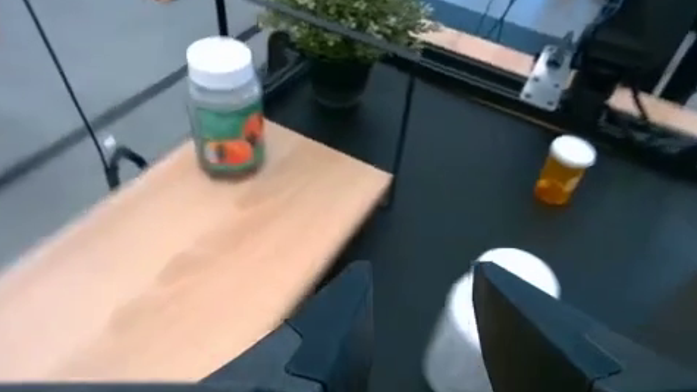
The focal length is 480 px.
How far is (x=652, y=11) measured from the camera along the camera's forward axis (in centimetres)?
50.0

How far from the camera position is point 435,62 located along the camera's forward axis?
2.394ft

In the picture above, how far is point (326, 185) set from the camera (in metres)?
0.456

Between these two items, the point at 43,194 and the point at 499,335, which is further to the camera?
the point at 43,194

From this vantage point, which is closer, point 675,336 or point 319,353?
point 319,353

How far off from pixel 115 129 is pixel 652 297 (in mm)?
1844

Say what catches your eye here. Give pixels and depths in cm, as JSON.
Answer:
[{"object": "white bottle", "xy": [461, 350], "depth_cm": 31.5}]

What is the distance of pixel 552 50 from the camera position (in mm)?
752

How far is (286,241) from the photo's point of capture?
40.7 centimetres

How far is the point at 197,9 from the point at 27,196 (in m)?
1.405

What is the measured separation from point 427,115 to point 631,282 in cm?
32.0

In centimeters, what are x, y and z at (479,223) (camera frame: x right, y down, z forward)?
(14.1, 3.0, 50.5)

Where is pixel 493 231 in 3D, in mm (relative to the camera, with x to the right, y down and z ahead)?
(156, 38, 499)

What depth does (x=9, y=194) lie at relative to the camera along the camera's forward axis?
157.3 cm

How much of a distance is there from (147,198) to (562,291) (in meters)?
0.395

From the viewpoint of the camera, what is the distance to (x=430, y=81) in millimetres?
700

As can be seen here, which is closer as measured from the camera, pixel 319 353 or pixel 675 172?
pixel 319 353

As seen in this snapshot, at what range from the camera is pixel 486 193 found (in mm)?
540
